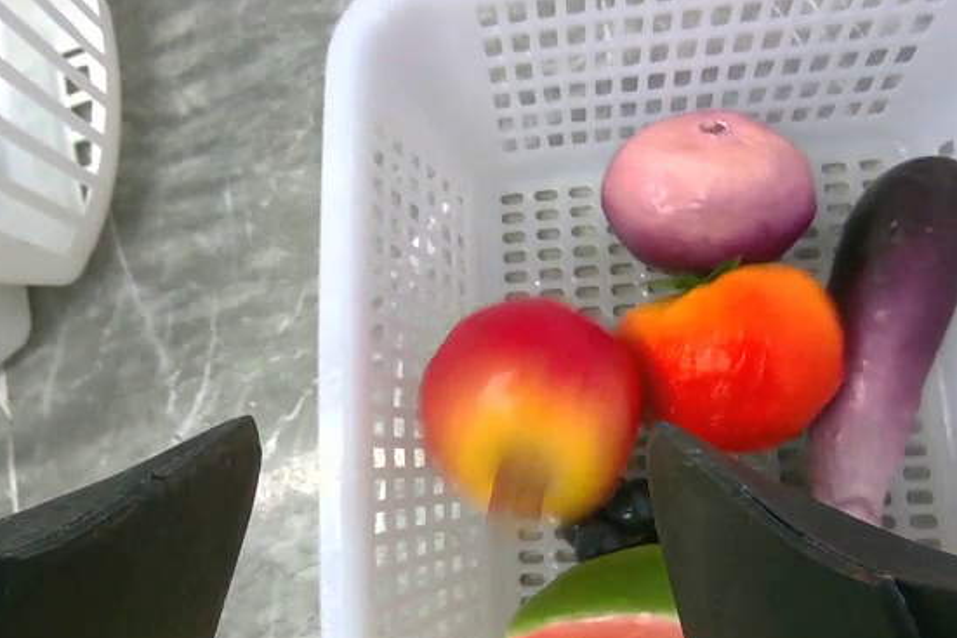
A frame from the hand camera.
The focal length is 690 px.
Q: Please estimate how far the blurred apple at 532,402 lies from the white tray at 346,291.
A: 7.1 cm
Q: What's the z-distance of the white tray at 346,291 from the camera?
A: 22.4 cm
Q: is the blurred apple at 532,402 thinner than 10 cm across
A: yes
